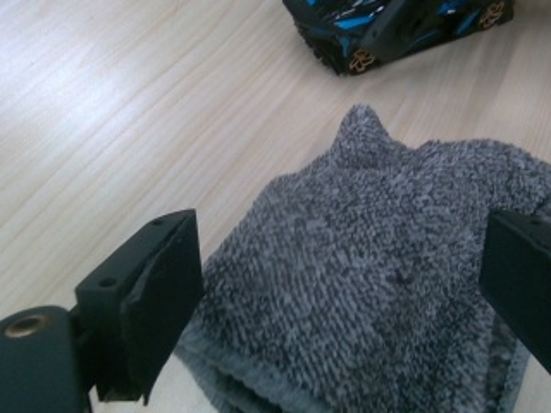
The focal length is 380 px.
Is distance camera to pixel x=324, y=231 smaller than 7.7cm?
No
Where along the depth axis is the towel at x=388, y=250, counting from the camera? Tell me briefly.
11.6cm or so.
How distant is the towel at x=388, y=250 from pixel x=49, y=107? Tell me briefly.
About 21.6cm, straight-line.
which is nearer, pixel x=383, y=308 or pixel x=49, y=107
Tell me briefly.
Pixel x=383, y=308 is nearer.
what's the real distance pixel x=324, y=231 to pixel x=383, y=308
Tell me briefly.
About 3.0cm.
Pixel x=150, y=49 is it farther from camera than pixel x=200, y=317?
Yes
